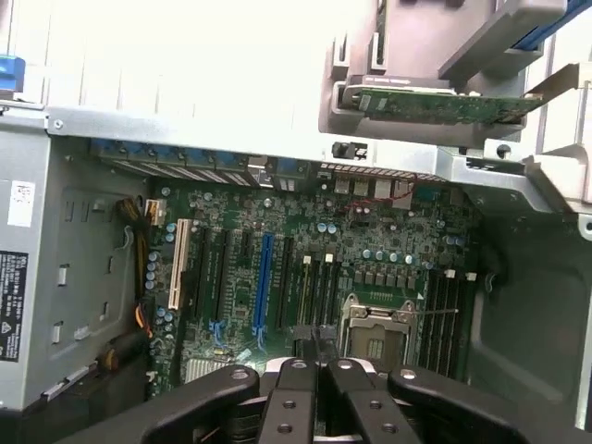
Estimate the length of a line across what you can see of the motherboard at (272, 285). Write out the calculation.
Physical size ≈ 31.4 cm
Edge pixels: (145, 287), (468, 283)
Size in pixels = √((468 − 145)² + (287 − 283)²) = 323 px
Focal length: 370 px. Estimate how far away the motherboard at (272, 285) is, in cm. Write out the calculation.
Depth = focal length × physical size ÷ size in pixels = 370 × 31.4 ÷ 323 = 36.0 cm
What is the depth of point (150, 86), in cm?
37.1
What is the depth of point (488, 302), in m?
0.34
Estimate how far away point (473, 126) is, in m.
0.37
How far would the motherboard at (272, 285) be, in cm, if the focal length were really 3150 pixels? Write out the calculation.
Depth = focal length × physical size ÷ size in pixels = 3150 × 31.4 ÷ 323 = 306.2 cm
